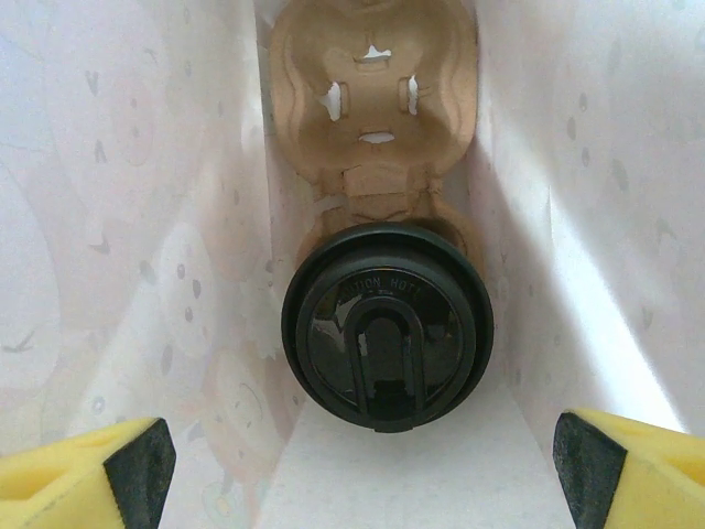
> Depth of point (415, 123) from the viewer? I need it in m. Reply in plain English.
Measured from the camera, point (415, 123) is 0.254 m away.
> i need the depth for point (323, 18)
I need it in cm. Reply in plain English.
From the lens, point (323, 18) is about 22.7 cm away.
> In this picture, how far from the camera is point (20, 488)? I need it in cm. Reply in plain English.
From the lens, point (20, 488) is about 7.1 cm away.
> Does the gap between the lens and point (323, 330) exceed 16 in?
Nope.
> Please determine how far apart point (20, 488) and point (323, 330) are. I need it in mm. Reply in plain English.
Point (323, 330) lies at a distance from point (20, 488) of about 110 mm.
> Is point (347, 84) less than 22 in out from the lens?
Yep.
